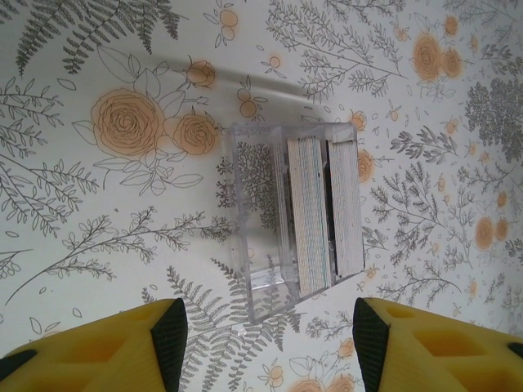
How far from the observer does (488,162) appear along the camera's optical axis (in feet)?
1.25

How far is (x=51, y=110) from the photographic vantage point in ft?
0.55

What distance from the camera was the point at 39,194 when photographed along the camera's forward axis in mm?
168

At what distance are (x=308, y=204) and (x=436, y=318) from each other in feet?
0.33

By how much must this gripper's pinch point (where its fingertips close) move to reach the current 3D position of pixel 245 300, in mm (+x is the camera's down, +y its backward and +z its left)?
(41, -136, 15)

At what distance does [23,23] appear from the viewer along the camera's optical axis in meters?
0.16

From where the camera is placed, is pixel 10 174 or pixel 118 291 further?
pixel 118 291

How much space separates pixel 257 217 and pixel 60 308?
131 mm

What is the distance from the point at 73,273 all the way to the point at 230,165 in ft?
0.38

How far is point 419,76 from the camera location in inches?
12.28

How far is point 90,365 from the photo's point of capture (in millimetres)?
58

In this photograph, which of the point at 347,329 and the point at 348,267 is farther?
the point at 347,329

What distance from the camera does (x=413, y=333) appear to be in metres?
0.07

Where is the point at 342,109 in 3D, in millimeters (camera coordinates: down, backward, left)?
(-73, -266, -66)

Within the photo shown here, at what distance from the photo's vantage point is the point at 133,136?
19.0 centimetres

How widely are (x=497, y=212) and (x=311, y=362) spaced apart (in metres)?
0.31

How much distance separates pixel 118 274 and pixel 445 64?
1.190 ft

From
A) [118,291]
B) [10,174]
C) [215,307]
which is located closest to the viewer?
[10,174]

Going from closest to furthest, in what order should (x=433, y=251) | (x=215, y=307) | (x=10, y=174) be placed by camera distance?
(x=10, y=174), (x=215, y=307), (x=433, y=251)

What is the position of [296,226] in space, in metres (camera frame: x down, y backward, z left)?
(0.016, -0.169, -0.017)

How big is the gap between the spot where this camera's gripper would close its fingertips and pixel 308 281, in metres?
0.08

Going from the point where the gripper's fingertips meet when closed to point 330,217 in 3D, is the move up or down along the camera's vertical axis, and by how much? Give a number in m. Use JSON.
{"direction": "up", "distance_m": 0.021}

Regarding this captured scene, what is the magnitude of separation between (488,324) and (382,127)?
0.995 ft

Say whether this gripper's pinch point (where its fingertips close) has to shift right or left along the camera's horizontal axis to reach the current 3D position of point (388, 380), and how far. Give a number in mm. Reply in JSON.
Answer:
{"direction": "right", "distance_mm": 25}

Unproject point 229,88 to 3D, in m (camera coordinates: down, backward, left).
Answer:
(-0.074, -0.217, 0.024)

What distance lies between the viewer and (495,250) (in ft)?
1.30

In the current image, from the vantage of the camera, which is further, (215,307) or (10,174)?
(215,307)
